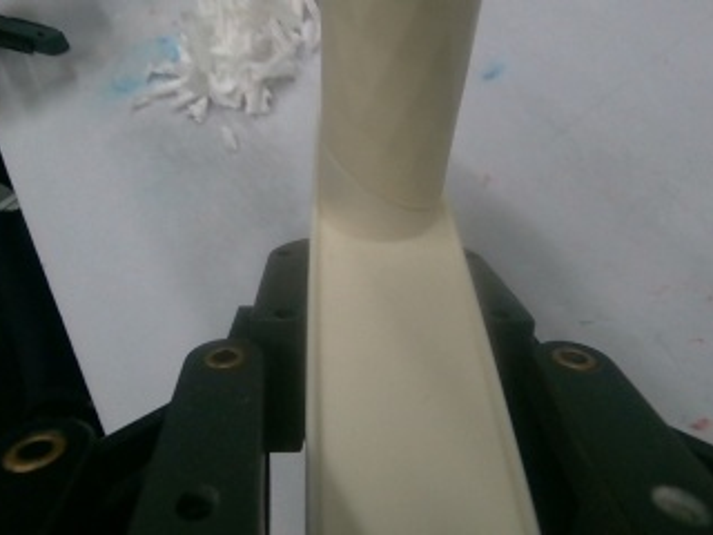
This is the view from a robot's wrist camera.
Nearer to camera: the point at <674, 92>, or the point at <36, 302>?
The point at <674, 92> is the nearer one.
I'd like the distance from the camera to the point at <83, 103>. [cm] Round it.
About 29 cm.
How far is the point at <691, 380> from where the picture was taken, in cm? Round it.
Looks like 15 cm.
Estimate the camera's range to the point at <567, 54>. [cm] Round it.
22 cm.
Roughly how far is the point at <674, 92> from the point at <558, 295> in the actual scene, in cm? Round it.
It comes to 10 cm.
What's the camera depth reading for the point at <558, 295>, in cm? Round it.
Around 17 cm.
Estimate how far from the lens the point at <560, 299> is. [cm] Round it.
17 cm.
